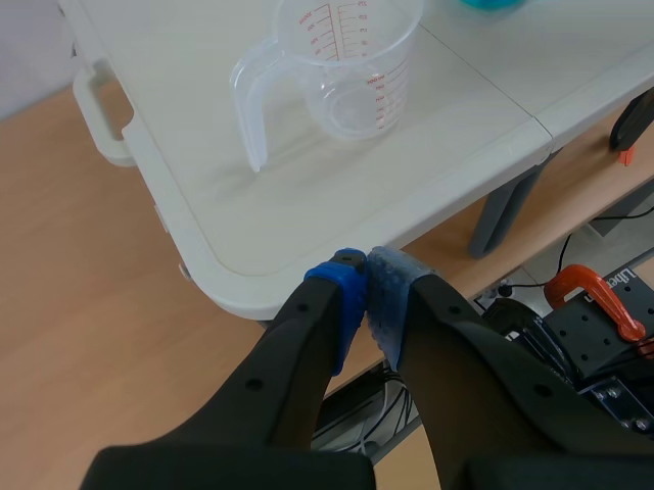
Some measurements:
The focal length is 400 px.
From where the picture was taken, the orange clamp at (x=598, y=298) is about 41.7cm away.
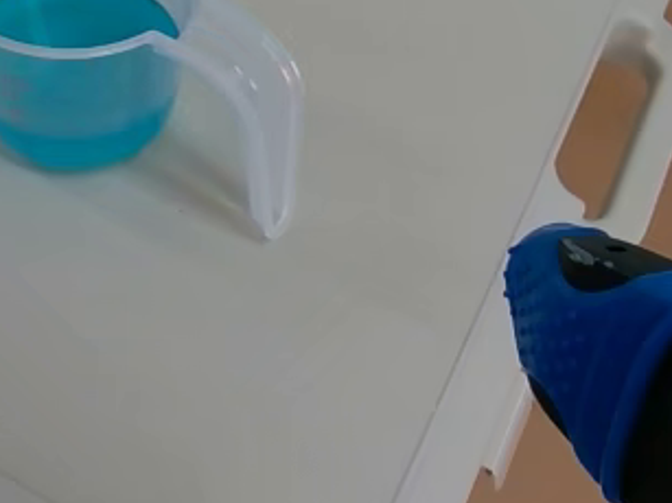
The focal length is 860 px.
From where the picture was taken, the point at (x=640, y=357) is about 9.1cm away.
